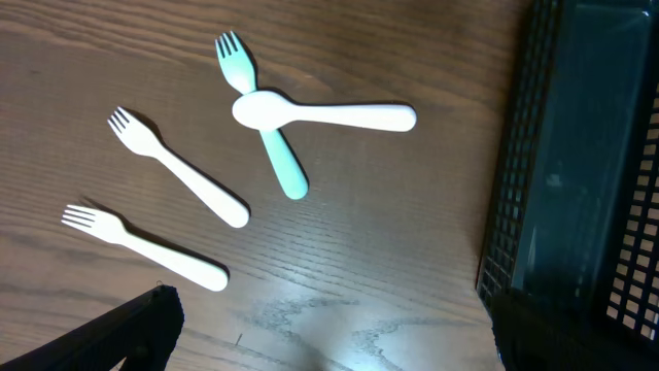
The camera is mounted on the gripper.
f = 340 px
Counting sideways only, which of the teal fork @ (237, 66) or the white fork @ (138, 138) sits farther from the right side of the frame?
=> the white fork
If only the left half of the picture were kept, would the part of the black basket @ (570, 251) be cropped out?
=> yes
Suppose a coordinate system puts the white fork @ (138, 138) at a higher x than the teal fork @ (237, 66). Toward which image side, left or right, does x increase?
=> left
